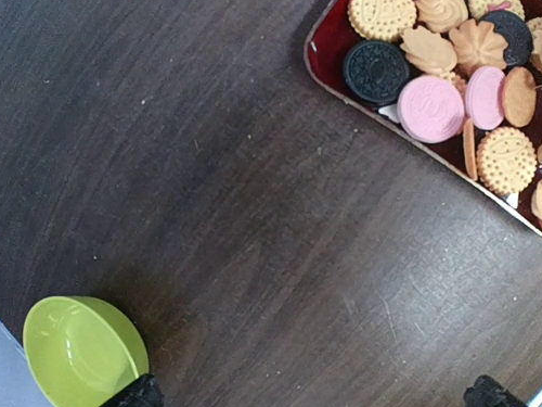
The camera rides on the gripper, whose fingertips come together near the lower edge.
Wrist camera up/down from the gripper's centerline toward the red tray @ 331,38: up
jaw tip to the small lime-green bowl @ 86,351 distance: 257 millimetres
fingertip advance needed to reach the red tray @ 331,38: 199 millimetres
the red tray @ 331,38 L/R of the jaws: right
